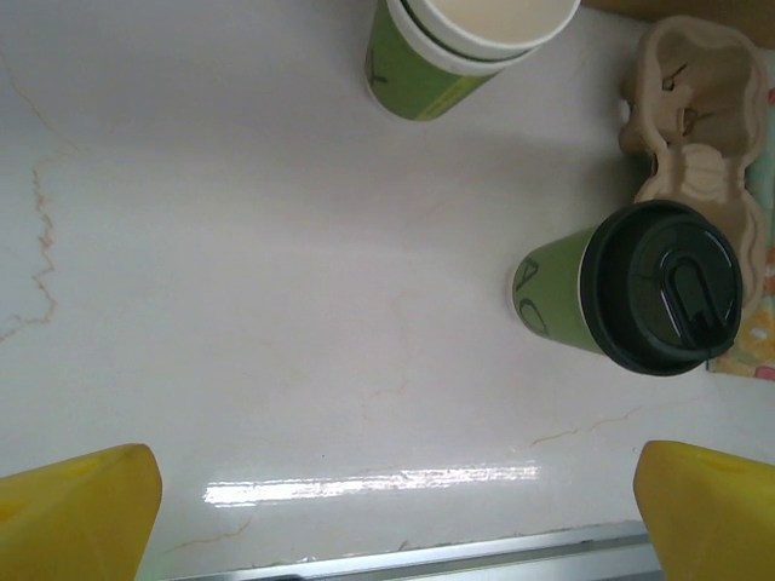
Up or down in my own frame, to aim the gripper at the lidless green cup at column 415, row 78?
It's up.

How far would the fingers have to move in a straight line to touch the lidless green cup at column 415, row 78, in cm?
My estimate: 21 centimetres.

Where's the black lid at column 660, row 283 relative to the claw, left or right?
I'm going with right.

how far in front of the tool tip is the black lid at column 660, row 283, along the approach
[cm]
Estimated 13 centimetres.

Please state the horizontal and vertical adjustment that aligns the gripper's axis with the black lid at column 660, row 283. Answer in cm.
Move the gripper 12 centimetres to the right and 2 centimetres down.

